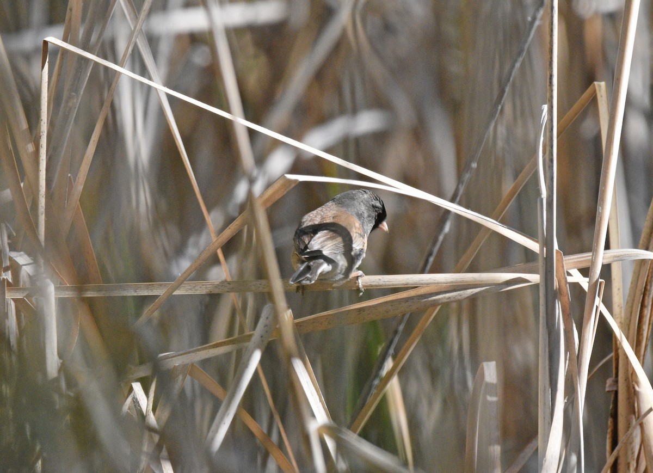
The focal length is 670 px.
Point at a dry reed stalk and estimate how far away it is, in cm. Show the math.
Location: (469, 257)
Edge pixels: (351, 427), (594, 82)
Apparent size = sqrt((594 - 351)^2 + (427 - 82)^2) = 422 px
Real size ≈ 40.9 cm
Distance = focal length * real size / apparent size = 670 * 40.9 / 422 = 64.9 cm
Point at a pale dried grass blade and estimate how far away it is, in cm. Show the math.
Location: (265, 283)
Edge pixels: (7, 295), (583, 280)
Apparent size = sqrt((583 - 7)^2 + (295 - 280)^2) = 576 px
Real size ≈ 50.6 cm
Distance = focal length * real size / apparent size = 670 * 50.6 / 576 = 58.9 cm
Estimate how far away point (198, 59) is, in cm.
90.5
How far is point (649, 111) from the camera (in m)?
0.822
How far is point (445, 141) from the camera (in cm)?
88.5
